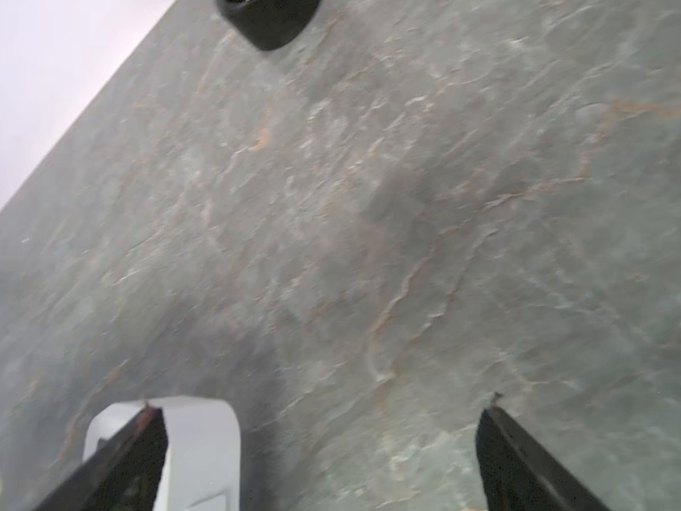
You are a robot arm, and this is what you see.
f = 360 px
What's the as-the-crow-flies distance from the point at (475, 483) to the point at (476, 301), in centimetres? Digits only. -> 7.5
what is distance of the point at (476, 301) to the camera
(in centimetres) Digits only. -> 18.9
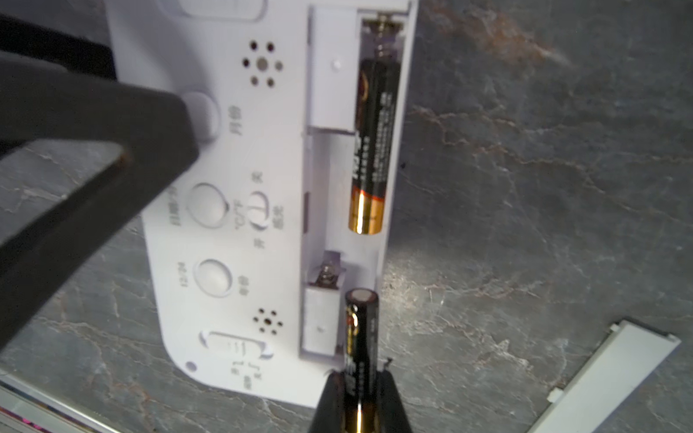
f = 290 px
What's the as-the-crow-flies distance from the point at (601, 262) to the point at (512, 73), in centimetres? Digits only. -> 8.1
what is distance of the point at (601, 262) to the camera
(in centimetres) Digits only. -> 11.7
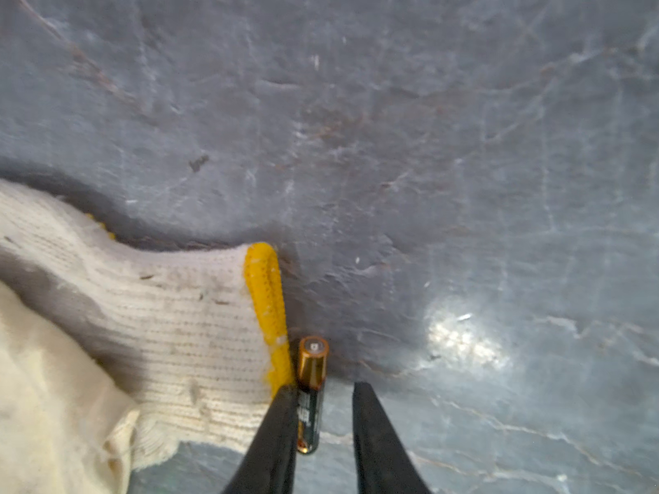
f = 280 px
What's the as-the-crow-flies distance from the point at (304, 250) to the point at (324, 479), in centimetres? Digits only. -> 9.8
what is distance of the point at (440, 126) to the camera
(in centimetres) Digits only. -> 7.6
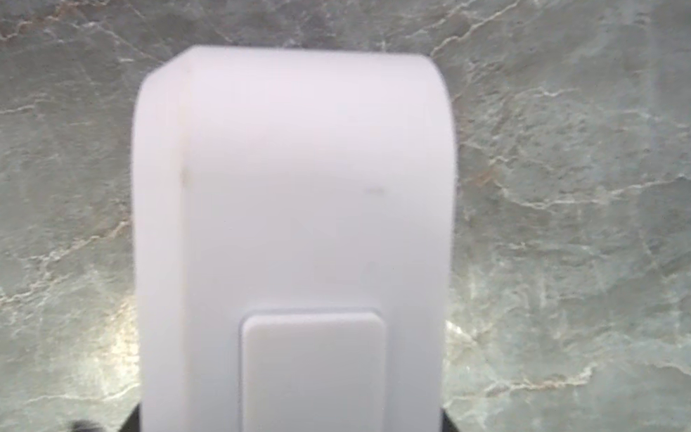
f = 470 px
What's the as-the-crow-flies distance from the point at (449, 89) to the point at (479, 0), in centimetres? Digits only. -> 2.5
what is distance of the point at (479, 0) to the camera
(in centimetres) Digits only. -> 13.9
